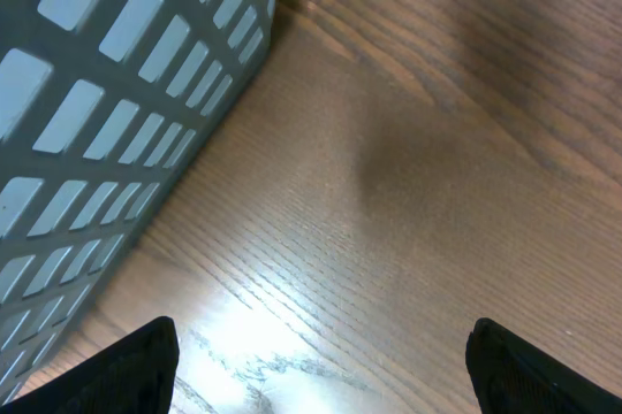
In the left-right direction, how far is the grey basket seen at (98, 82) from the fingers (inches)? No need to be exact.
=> It's 3 in left.
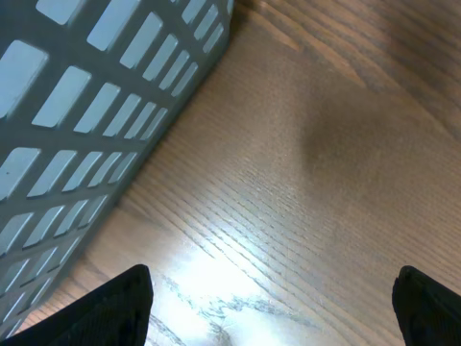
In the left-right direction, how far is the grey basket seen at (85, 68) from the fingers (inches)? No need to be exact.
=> It's 3 in left.
